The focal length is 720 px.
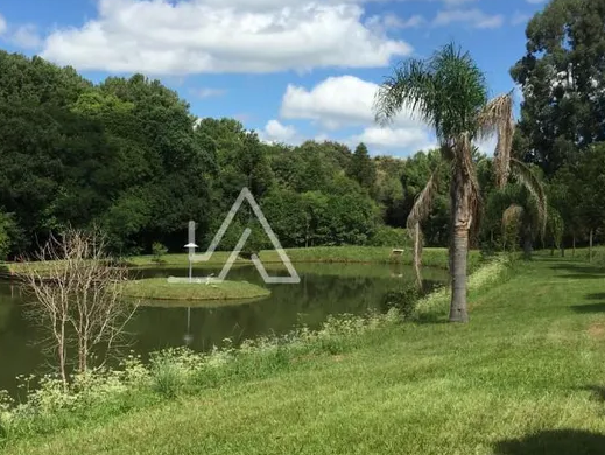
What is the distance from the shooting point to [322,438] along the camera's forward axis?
7.10 meters

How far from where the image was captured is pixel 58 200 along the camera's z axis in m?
49.7

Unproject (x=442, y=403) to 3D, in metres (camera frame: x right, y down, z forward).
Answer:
(1.54, 1.95, 8.19)

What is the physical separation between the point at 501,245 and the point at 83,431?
42.4 meters

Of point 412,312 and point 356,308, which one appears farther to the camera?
point 356,308

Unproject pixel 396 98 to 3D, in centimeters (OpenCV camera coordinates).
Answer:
(214, -296, 1692)

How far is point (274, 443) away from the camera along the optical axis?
698 centimetres

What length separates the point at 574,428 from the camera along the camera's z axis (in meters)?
7.10

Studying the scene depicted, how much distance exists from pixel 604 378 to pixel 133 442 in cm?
586

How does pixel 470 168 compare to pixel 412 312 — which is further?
pixel 412 312

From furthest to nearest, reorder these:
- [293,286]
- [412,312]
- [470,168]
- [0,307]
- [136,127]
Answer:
[136,127]
[293,286]
[0,307]
[412,312]
[470,168]

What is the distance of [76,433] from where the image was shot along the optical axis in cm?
829

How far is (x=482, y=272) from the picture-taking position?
35.2 m

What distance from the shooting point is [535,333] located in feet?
44.0

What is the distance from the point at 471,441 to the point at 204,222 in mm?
52706

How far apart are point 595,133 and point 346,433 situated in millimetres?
51945

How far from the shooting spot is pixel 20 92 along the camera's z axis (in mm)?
59411

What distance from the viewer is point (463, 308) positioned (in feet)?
55.5

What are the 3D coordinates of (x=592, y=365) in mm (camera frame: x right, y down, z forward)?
(3888, 1866, 10145)

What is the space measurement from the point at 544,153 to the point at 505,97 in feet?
140

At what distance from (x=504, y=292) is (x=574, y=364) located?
50.6 feet

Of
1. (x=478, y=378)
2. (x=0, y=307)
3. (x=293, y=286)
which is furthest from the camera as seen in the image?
(x=293, y=286)
